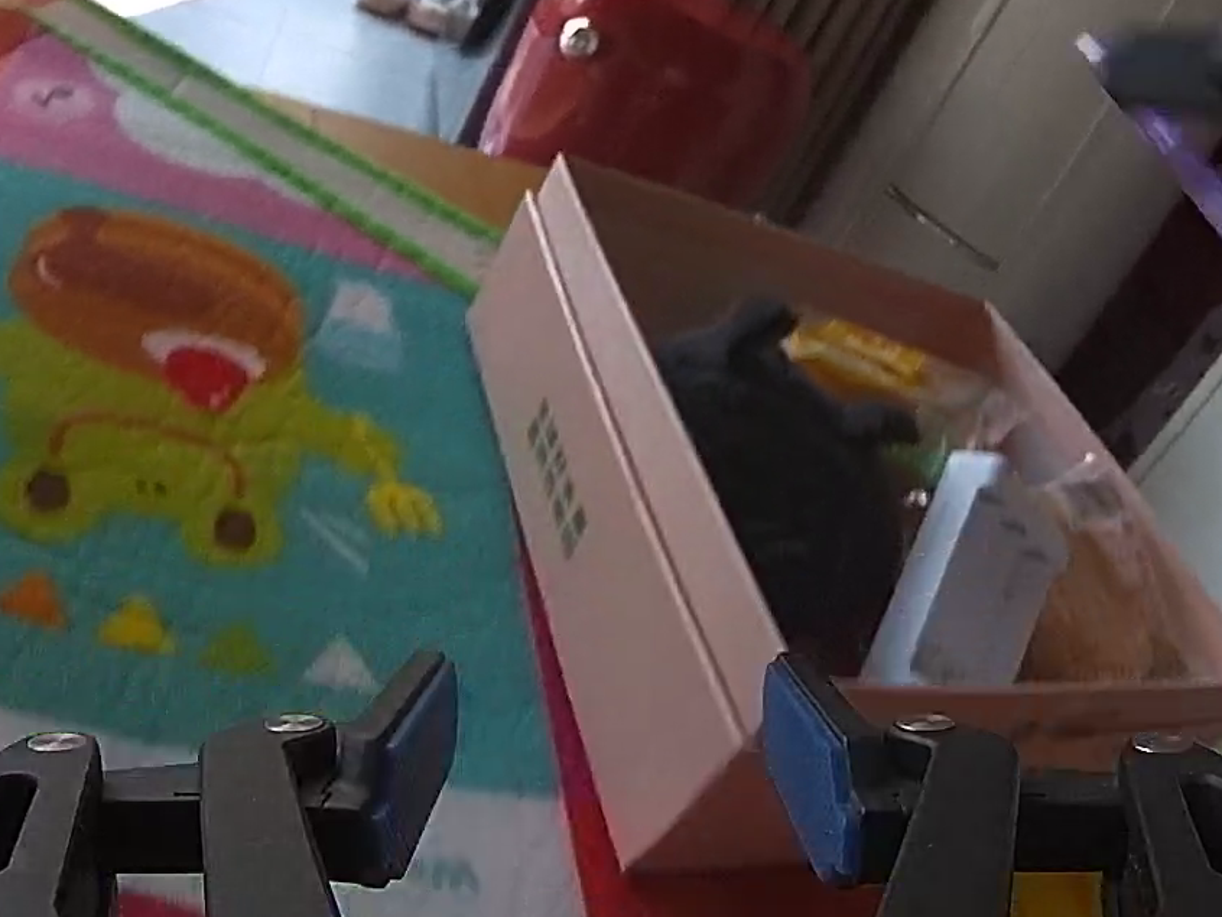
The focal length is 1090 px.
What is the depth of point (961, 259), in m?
1.03
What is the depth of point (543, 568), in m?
0.27
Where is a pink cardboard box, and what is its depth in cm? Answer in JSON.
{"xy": [663, 631], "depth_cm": 21.7}
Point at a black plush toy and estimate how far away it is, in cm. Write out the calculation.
Location: (792, 461)
Endpoints: (743, 305), (885, 607)
Apparent span = √((885 - 743)² + (607 - 305)²) = 334 px
Real span ≈ 8.2 cm
Distance from the camera = focal length · real span / apparent span = 1090 · 8.2 / 334 = 26.8 cm
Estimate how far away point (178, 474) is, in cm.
24.2
